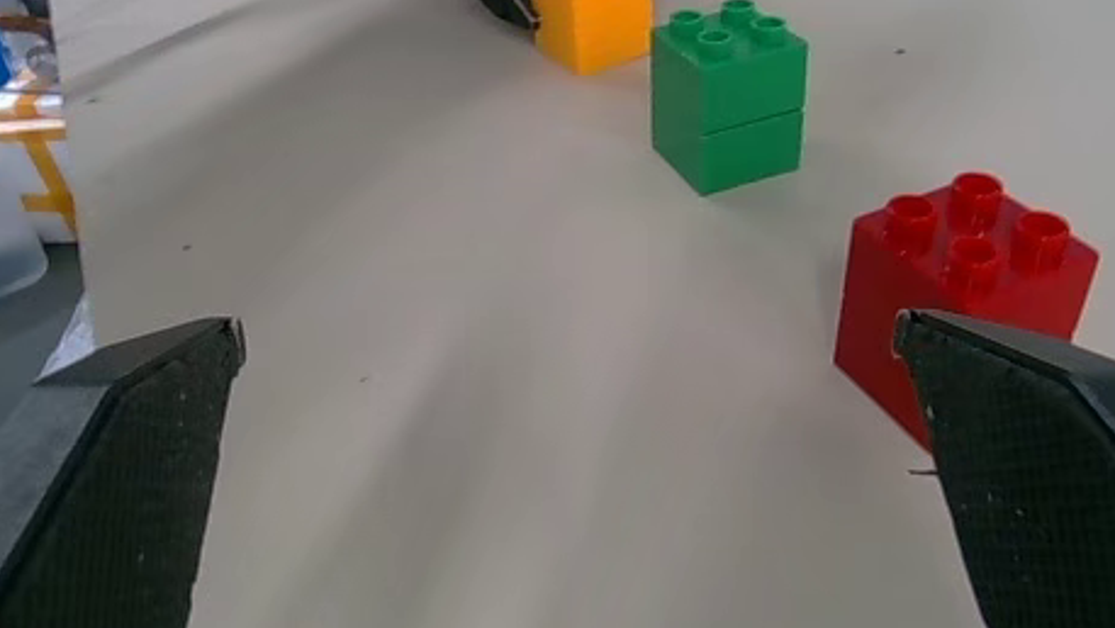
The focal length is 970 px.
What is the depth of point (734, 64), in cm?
24.2
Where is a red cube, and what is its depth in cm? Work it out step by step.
Location: (957, 247)
Edge pixels: (845, 368), (1051, 212)
Span in pixels = √((1051 - 845)² + (368 - 212)²) = 258 px
Real span ≈ 4.9 cm
Depth = focal length × real span / span in pixels = 970 × 4.9 / 258 = 18.4 cm
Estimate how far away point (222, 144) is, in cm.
31.2
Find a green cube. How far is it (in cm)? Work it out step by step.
Location: (729, 69)
Edge pixels: (730, 1), (730, 186)
Span in pixels = 186 - 1 = 185 px
Real span ≈ 4.9 cm
Depth = focal length × real span / span in pixels = 970 × 4.9 / 185 = 25.7 cm
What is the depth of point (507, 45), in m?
0.35
